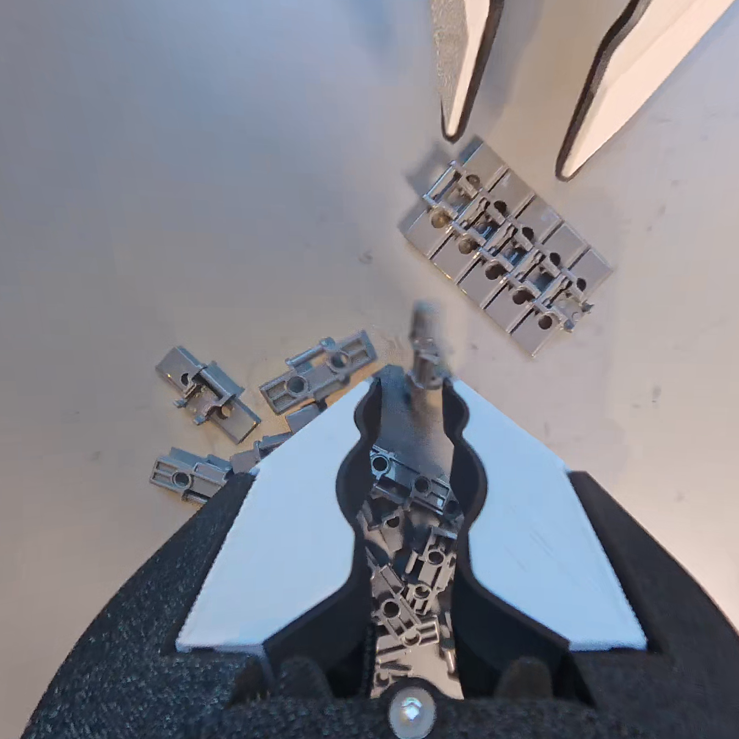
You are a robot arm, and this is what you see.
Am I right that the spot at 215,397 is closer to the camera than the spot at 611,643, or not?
nope

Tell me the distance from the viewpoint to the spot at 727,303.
approximately 141 mm

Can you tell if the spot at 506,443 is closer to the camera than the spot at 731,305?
yep

